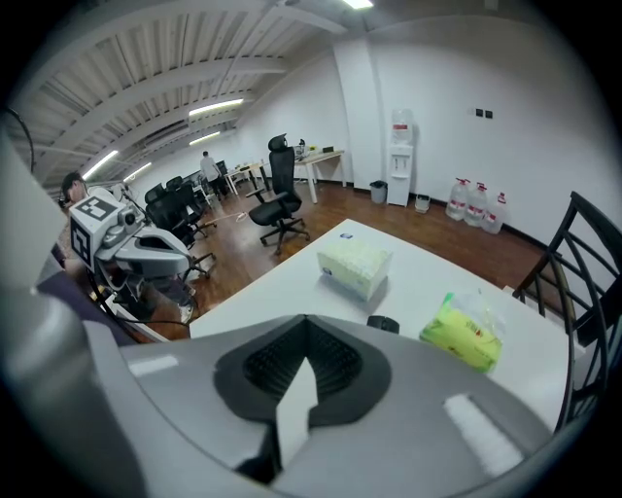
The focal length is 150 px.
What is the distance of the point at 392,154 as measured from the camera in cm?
162.7

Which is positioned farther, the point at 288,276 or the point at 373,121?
the point at 373,121

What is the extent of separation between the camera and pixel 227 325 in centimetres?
30.1

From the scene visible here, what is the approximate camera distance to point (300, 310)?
0.301m

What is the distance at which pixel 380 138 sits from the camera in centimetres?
175.4

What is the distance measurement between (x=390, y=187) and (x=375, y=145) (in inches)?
26.96

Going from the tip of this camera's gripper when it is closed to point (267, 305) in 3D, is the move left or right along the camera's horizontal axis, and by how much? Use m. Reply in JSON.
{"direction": "left", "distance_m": 0.089}

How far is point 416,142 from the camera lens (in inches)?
59.33

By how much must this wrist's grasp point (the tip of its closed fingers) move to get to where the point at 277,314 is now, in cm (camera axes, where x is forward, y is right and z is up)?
(19.6, -6.1, -10.3)

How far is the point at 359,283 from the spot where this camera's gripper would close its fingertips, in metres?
0.188

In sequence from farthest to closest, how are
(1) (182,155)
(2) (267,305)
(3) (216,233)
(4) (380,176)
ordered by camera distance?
(1) (182,155) → (3) (216,233) → (4) (380,176) → (2) (267,305)

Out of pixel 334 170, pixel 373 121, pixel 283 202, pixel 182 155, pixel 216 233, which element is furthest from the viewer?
pixel 182 155

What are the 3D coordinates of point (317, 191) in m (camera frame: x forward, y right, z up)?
(3.149, 0.198, 1.174)

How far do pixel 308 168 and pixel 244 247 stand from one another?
1.649 m

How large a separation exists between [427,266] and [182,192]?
10.885ft

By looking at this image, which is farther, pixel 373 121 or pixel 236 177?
pixel 236 177

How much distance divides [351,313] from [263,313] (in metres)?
0.194

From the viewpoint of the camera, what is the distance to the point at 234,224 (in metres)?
2.779

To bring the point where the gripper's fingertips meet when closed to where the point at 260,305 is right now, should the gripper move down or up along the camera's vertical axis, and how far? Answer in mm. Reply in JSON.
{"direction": "down", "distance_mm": 96}

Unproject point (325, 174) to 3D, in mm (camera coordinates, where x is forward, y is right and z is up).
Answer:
(3280, 396, 1645)

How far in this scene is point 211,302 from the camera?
4.492 ft

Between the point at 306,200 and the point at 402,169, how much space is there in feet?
5.810

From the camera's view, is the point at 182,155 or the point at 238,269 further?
the point at 182,155

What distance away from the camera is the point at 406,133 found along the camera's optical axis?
1392mm

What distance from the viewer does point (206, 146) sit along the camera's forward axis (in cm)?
467.4

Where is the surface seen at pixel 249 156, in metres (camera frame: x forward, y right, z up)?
(4.972, -2.284, 3.401)

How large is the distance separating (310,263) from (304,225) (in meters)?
1.757
